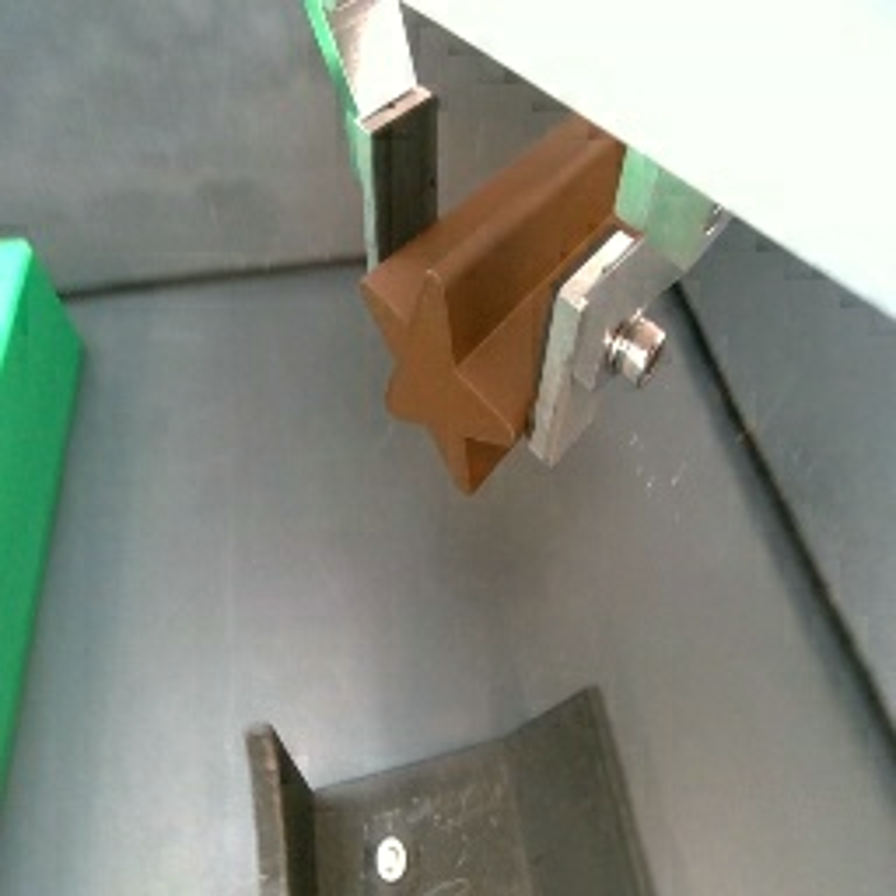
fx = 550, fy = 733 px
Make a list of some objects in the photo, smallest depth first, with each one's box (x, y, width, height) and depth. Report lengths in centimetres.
green block: [616, 147, 102, 123]; 9.9 cm
black metal bracket: [245, 690, 406, 206]; 18.5 cm

